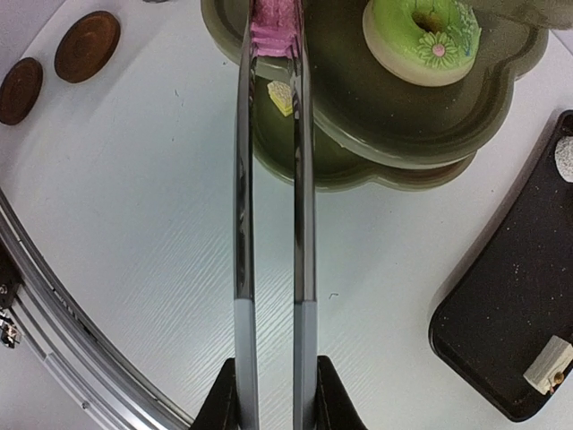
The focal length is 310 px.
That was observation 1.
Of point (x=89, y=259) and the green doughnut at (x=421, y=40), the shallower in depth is the green doughnut at (x=421, y=40).
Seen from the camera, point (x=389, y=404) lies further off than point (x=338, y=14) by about one hundred twenty-one millimetres.
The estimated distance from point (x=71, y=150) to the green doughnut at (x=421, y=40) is three hundred eighty-two millimetres.
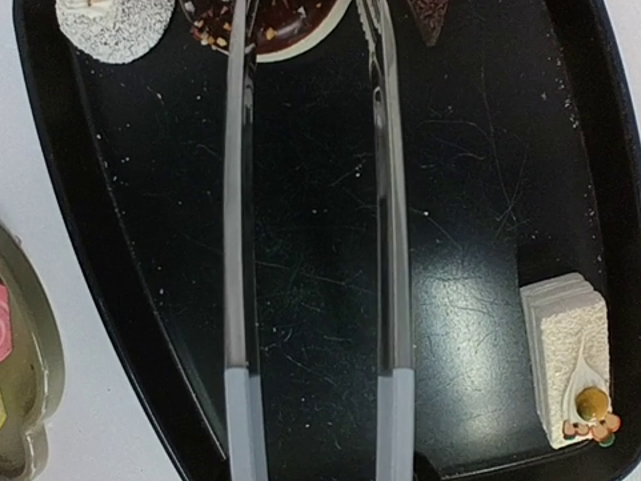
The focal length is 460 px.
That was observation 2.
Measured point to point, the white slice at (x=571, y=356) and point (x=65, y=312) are two hundred fifty-seven millimetres apart.
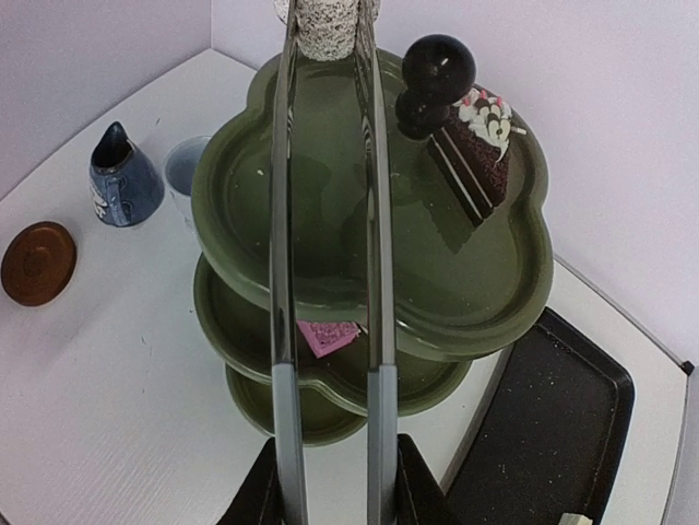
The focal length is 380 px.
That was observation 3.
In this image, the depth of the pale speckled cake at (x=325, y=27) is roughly one hundred ten millimetres.
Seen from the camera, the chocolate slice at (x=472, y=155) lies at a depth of one hundred seventy-one millimetres.
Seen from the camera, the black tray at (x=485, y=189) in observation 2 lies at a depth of one hundred seventy-five millimetres.
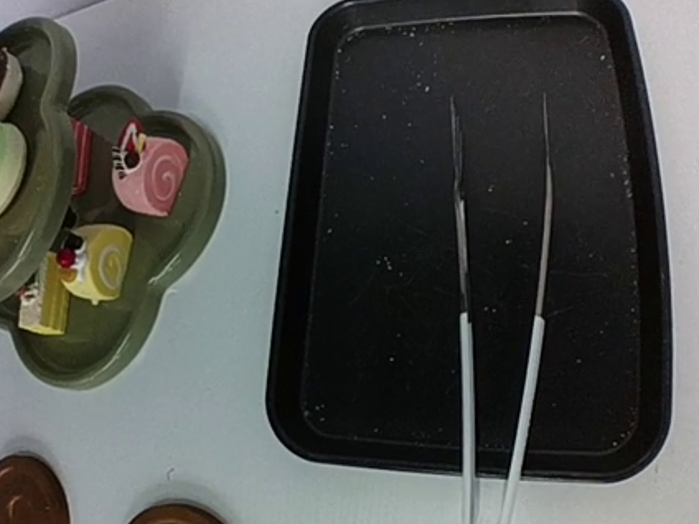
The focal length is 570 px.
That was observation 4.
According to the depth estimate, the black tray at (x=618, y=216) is three hundred thirty-five millimetres from the camera.
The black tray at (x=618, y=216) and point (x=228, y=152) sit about two hundred ninety-two millimetres from each other.
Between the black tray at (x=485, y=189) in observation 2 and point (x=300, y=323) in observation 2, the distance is one hundred millimetres.
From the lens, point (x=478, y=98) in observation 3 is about one hundred seventy-one millimetres away.
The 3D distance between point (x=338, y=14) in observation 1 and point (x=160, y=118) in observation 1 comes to two hundred twenty-two millimetres.
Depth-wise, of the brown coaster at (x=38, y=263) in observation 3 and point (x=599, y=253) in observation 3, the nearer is the brown coaster at (x=38, y=263) in observation 3.
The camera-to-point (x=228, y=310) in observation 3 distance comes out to two hundred fifty-two millimetres.
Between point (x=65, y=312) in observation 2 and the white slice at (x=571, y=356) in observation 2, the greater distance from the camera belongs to point (x=65, y=312) in observation 2.
